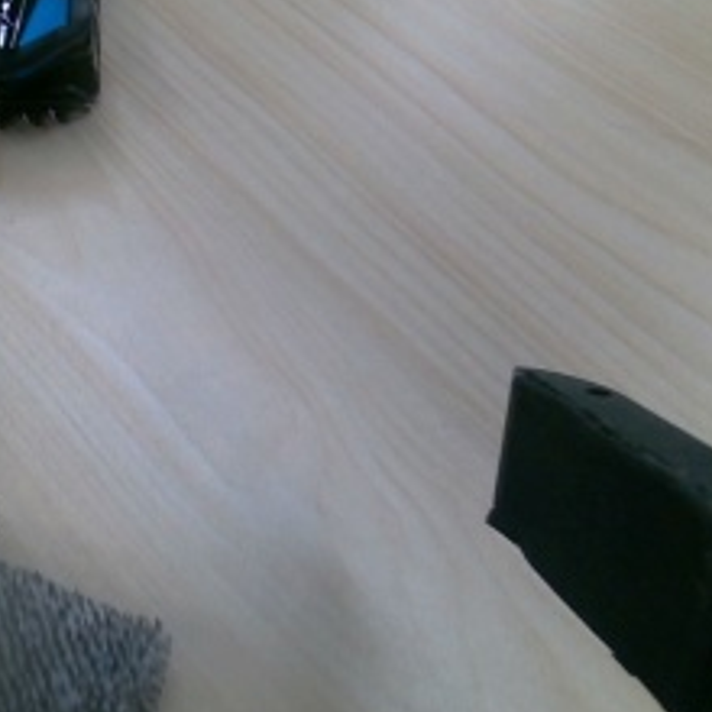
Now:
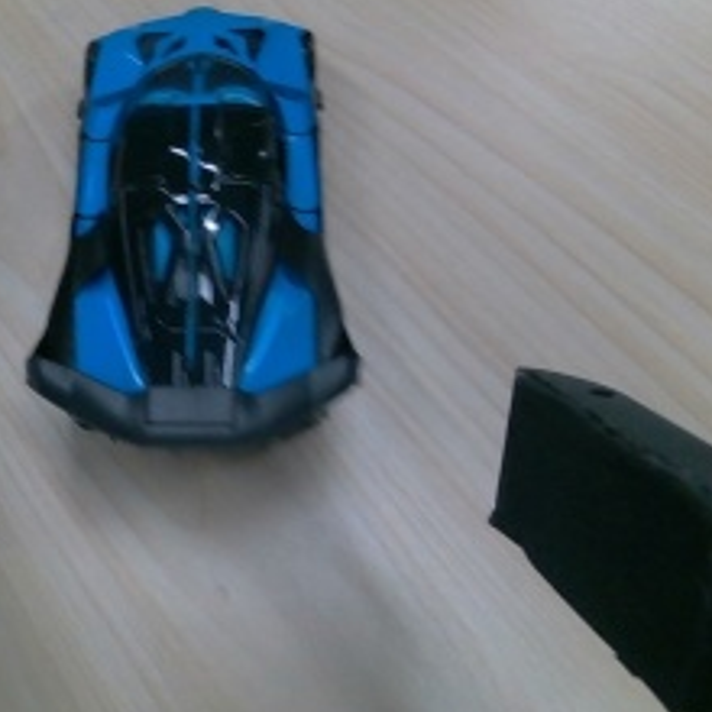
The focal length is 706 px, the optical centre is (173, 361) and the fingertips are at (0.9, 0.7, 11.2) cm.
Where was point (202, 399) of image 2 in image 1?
out of view
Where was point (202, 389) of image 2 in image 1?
out of view
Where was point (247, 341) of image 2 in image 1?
[17, 25]
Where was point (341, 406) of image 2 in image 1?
[110, 103]
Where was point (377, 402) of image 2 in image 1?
[135, 98]
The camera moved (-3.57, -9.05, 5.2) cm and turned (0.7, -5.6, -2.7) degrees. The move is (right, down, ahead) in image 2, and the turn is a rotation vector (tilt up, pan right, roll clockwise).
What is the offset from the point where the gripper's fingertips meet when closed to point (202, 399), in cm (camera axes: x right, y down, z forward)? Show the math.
Same point in image 1: out of view, so can't triangulate
Depth by eye: about 14.2 cm
Right of the camera = (x - centre x) * depth / focal length = (202 - 173) * 14.2 / 706 = 0.6 cm
Down from the camera = (y - centre y) * depth / focal length = (399 - 361) * 14.2 / 706 = 0.8 cm
From the fingertips = (right, down, depth) - fingertips = (0.6, 0.8, 14.2) - (0.9, 0.7, 11.2) = (-0.3, 0.1, 3.0) cm
Between the fingers? no
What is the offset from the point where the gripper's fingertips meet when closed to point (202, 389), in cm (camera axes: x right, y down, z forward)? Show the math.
Same point in image 1: out of view, so can't triangulate
Depth by eye: about 14.3 cm
Right of the camera = (x - centre x) * depth / focal length = (202 - 173) * 14.3 / 706 = 0.6 cm
Down from the camera = (y - centre y) * depth / focal length = (389 - 361) * 14.3 / 706 = 0.6 cm
From the fingertips = (right, down, depth) - fingertips = (0.6, 0.6, 14.3) - (0.9, 0.7, 11.2) = (-0.3, -0.1, 3.1) cm
Between the fingers? no
